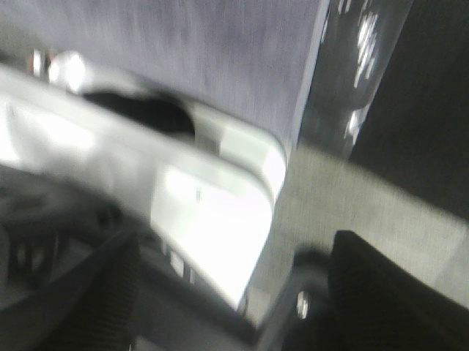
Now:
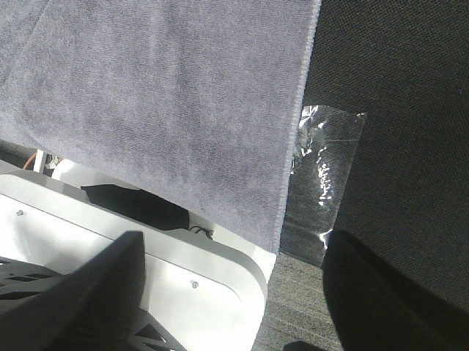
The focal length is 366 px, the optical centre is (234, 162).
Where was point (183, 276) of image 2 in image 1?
[190, 183]
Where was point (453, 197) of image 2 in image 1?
out of view
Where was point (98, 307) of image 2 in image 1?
on the gripper
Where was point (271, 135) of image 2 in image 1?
out of view
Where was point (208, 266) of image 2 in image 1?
[217, 174]
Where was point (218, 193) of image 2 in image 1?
[231, 62]
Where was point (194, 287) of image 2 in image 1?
[201, 194]
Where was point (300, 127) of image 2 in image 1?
out of view
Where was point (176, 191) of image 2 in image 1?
[179, 61]
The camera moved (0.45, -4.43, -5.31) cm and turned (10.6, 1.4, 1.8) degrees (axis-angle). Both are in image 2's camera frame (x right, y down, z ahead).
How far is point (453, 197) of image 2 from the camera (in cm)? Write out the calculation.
In image 1: out of view, so can't triangulate
Depth ~ 26.7 cm
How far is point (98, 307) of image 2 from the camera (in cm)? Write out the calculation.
In image 1: it moves with the camera, so can't triangulate
Depth ~ 8.3 cm
